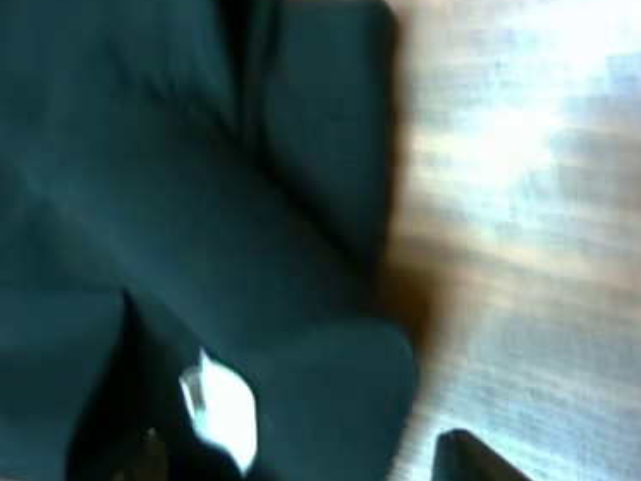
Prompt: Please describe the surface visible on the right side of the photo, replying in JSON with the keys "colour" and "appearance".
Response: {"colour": "brown", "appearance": "wood-like, with a bright, shiny reflection"}

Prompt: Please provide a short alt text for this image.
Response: A blurry close-up shows dark, folded fabric with a small white patch, lying on a shiny brown surface.

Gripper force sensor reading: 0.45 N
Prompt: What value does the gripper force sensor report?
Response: The gripper force sensor reports a value of 0.45 N.

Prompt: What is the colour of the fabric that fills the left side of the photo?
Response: Very dark blue-green, nearly black

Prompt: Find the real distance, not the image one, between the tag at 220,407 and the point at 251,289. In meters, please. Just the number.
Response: 0.051

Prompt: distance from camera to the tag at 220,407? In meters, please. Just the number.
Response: 0.178

